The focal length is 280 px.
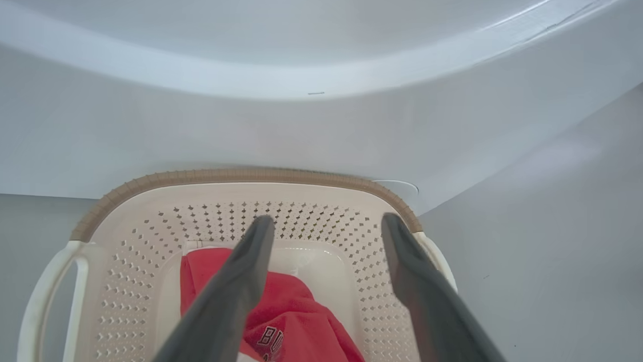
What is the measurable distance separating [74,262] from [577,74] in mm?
388

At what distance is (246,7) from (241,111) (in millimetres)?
62

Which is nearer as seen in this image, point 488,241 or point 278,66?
point 278,66

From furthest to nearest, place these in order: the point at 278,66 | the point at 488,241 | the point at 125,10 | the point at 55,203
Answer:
the point at 488,241
the point at 55,203
the point at 278,66
the point at 125,10

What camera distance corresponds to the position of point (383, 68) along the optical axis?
0.171 metres

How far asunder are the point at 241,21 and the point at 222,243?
0.263 m

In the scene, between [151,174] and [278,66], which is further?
[151,174]

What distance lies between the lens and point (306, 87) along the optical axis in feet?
0.591

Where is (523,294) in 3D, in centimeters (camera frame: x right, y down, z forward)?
(34.5, 19.4, 45.7)

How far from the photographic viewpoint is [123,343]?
25.4cm

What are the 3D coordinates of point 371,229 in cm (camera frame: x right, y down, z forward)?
(5.2, 5.0, 28.3)

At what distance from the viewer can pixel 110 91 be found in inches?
6.30

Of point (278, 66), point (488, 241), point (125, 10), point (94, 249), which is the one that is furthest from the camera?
point (488, 241)

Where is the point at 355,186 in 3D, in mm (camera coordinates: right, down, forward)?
(33, 5, 264)

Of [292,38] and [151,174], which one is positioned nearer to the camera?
[292,38]

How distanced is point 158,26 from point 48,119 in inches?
4.16

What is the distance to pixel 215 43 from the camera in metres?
0.153

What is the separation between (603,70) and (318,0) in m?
0.184

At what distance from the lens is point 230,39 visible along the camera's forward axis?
152 millimetres

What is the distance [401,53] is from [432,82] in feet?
0.086

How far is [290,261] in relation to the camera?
1.181 ft

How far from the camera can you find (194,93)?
0.555ft

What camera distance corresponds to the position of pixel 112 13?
0.435 feet
